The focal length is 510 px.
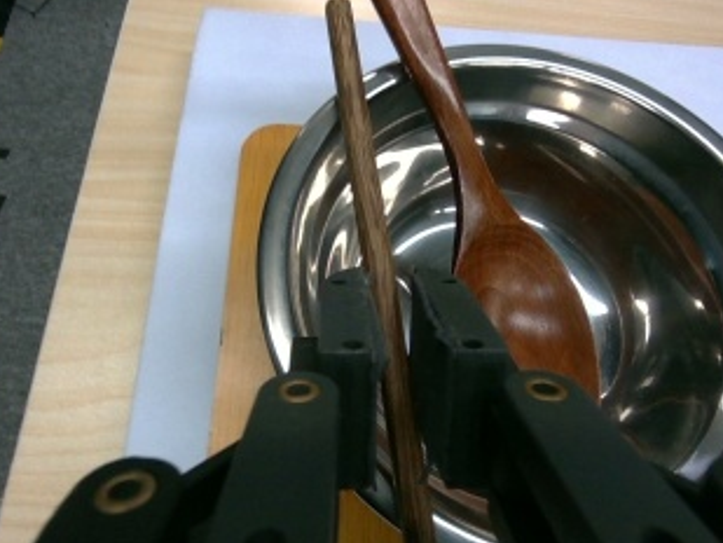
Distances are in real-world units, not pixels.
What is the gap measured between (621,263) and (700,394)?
0.145 feet

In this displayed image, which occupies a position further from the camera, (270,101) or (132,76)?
(132,76)

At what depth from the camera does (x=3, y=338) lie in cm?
77.4

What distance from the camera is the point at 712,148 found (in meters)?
0.140

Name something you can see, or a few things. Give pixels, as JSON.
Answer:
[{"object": "thin wooden stick", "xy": [368, 239]}]

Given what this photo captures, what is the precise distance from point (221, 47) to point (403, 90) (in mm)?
101

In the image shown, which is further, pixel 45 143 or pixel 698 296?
pixel 45 143

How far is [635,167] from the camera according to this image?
0.497 feet

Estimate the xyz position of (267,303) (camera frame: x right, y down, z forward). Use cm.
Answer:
(-2.0, 0.7, 10.7)

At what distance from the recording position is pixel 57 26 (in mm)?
1043

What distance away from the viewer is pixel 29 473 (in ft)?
0.493

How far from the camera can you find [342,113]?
0.113m

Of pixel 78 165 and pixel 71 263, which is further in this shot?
pixel 78 165

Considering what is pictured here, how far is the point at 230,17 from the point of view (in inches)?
8.23

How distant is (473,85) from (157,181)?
124mm

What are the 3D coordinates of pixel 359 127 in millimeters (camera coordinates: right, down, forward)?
(-1, -31, 108)

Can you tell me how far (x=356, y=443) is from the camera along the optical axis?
0.254ft

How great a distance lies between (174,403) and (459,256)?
0.091 m
